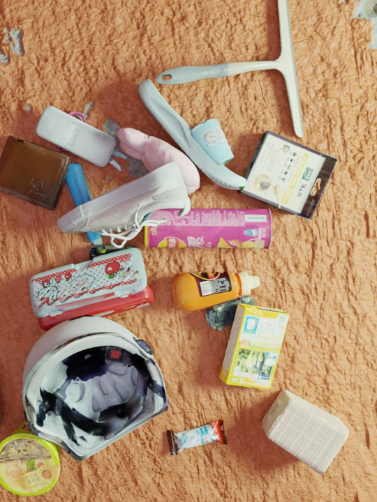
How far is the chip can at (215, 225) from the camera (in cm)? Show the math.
Edges: (144, 228), (272, 228)
Real span across the view ≈ 21.6 cm
Span in pixels = 272 - 144 = 128 px
Focal length ≈ 640 px
Depth = focal length × real span / span in pixels = 640 × 21.6 / 128 = 108.0 cm
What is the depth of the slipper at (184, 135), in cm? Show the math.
Edges: (138, 85), (239, 190)
Real span across the view ≈ 24.0 cm
Span in pixels = √((239 - 138)² + (190 - 85)²) = 146 px
Depth = focal length × real span / span in pixels = 640 × 24.0 / 146 = 105.2 cm
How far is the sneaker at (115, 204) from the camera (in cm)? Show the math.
Edges: (61, 231), (182, 173)
Real span across the view ≈ 21.6 cm
Span in pixels = √((182 - 61)² + (231 - 173)²) = 134 px
Depth = focal length × real span / span in pixels = 640 × 21.6 / 134 = 103.2 cm
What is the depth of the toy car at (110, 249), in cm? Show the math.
Edges: (88, 258), (138, 247)
Real span across the view ≈ 8.8 cm
Span in pixels = √((138 - 88)² + (258 - 247)²) = 51 px
Depth = focal length × real span / span in pixels = 640 × 8.8 / 51 = 110.4 cm
